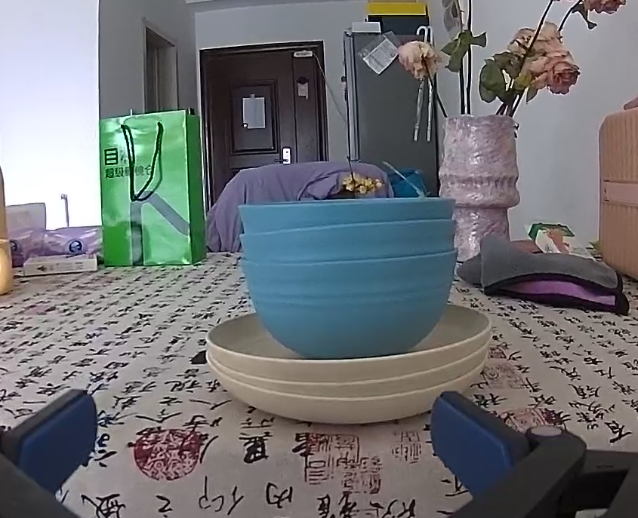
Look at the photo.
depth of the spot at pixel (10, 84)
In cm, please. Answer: 291.6 centimetres
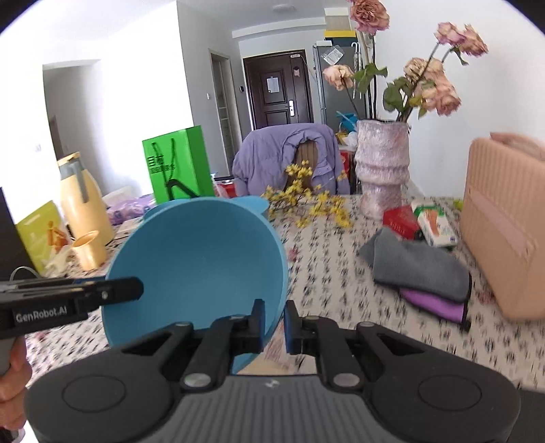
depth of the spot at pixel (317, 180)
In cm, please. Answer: 117.0 centimetres
